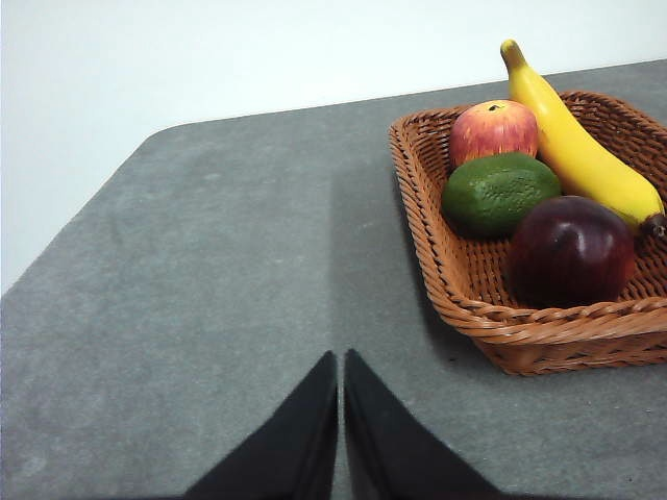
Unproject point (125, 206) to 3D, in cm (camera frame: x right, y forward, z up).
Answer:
(-22.2, 48.8, 4.5)

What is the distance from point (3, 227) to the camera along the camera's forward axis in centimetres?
77.2

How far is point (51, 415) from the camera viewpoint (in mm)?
268

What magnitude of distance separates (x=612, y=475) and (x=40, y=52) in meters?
0.78

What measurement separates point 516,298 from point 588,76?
20.47 inches

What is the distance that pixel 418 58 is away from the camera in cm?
67.4

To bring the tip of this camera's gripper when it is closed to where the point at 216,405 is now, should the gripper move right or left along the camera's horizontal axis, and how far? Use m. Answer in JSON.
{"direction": "left", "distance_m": 0.070}

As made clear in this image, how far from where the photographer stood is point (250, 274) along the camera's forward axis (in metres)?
0.36

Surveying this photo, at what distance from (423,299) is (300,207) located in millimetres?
174

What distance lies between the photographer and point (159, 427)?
0.828 ft

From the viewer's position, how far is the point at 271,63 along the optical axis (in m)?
0.67

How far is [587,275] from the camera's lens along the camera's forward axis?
0.24 metres

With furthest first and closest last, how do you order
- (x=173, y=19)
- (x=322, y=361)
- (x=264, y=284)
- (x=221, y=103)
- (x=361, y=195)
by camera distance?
(x=221, y=103) > (x=173, y=19) > (x=361, y=195) > (x=264, y=284) > (x=322, y=361)

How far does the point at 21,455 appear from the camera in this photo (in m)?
0.25

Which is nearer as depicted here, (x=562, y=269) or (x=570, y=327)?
(x=570, y=327)

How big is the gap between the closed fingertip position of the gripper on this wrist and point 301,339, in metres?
0.18

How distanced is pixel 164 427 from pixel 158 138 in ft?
1.76

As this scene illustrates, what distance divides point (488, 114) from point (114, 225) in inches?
13.82

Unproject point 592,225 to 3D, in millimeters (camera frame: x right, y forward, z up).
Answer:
(128, 242, 13)

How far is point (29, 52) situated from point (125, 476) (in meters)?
0.65

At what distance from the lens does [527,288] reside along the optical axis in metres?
0.26

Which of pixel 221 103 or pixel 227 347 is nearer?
pixel 227 347

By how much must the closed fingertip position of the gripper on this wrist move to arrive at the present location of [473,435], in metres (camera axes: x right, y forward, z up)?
(0.062, 0.104, -0.059)

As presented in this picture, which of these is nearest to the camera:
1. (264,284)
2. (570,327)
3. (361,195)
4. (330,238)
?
(570,327)

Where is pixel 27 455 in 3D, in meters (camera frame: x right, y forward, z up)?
(-0.164, 0.247, -0.107)

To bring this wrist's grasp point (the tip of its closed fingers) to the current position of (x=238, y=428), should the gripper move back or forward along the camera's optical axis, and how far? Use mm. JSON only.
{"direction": "forward", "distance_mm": 123}
